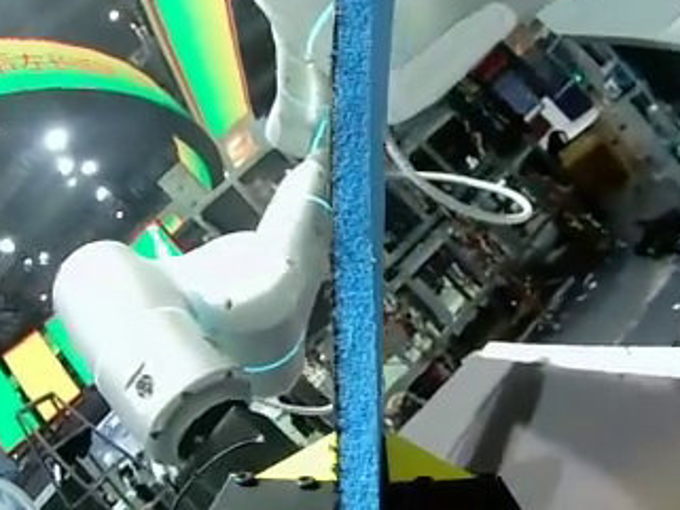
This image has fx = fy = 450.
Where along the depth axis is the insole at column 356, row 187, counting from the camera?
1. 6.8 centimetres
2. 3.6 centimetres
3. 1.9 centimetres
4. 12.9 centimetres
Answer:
1
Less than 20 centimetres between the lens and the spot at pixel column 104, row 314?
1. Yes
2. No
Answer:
2
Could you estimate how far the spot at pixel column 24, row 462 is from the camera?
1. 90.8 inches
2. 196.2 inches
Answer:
2
